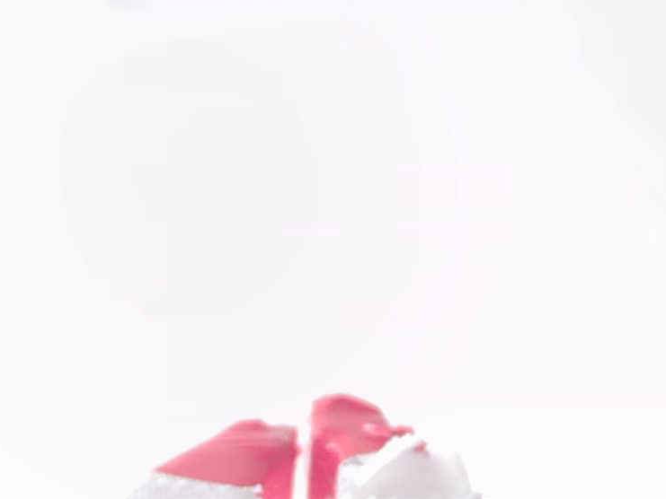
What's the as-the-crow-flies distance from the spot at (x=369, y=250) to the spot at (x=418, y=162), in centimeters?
around 2.6 cm
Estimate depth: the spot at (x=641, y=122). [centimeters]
around 29.8 cm
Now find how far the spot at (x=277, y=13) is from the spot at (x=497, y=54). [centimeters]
around 6.0 cm
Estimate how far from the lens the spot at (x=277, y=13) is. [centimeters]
around 28.2 cm
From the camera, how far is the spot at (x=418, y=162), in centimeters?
around 28.6 cm
